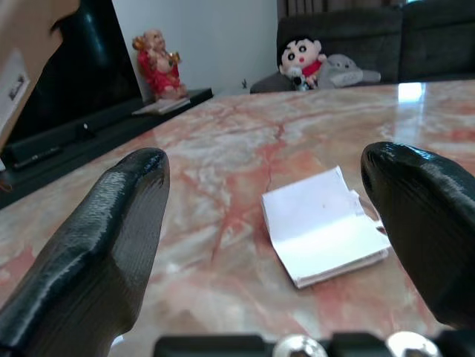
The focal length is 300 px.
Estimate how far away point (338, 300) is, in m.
0.217
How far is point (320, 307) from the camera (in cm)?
21.4
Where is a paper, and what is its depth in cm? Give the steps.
Location: (319, 226)
Edges: (306, 178), (341, 273)
Size in the image = sqrt((341 - 306)^2 + (273 - 178)^2) = 101 px
Real size: about 9.2 cm
Depth = focal length * real size / size in the image = 300 * 9.2 / 101 = 27.3 cm
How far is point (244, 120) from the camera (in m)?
0.662
